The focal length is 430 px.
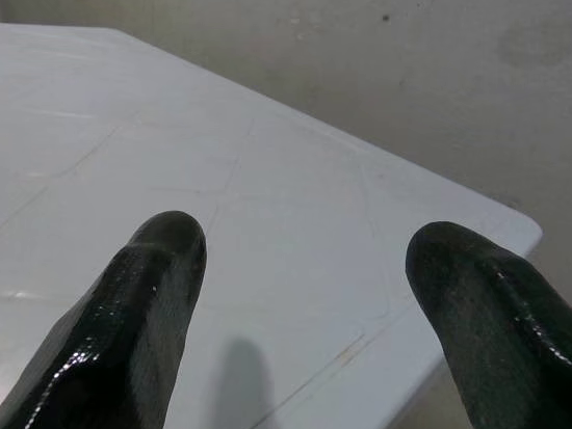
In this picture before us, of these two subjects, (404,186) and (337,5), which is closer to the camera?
(404,186)

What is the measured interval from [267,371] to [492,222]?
0.253 meters

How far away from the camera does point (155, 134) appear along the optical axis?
14.84 inches

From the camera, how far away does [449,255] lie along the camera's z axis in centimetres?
8.8

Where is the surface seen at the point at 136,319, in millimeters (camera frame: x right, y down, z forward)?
(-22, 16, 62)

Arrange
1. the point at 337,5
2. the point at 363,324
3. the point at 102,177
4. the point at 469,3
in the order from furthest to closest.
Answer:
1. the point at 337,5
2. the point at 469,3
3. the point at 102,177
4. the point at 363,324

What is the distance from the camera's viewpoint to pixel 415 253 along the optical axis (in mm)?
102

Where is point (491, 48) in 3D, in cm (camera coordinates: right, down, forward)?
(22.5, -18.2, 45.8)

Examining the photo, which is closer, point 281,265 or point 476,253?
point 476,253

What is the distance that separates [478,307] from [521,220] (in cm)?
33.7

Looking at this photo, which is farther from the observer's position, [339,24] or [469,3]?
[339,24]

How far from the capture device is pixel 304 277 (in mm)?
237

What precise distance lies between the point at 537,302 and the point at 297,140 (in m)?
0.377

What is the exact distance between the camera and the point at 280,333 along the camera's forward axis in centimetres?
19.8

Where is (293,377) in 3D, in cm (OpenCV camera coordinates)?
(0.3, 6.9, 17.9)

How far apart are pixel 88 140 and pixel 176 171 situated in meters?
0.083

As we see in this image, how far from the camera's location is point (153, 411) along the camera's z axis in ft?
0.227

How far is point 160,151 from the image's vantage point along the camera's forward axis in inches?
13.80

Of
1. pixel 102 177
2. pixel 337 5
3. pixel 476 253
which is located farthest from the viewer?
pixel 337 5

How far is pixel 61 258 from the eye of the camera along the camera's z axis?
0.698 feet

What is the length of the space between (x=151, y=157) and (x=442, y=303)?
29.0 cm

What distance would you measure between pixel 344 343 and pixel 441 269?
0.121 m

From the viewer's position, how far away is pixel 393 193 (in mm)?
360
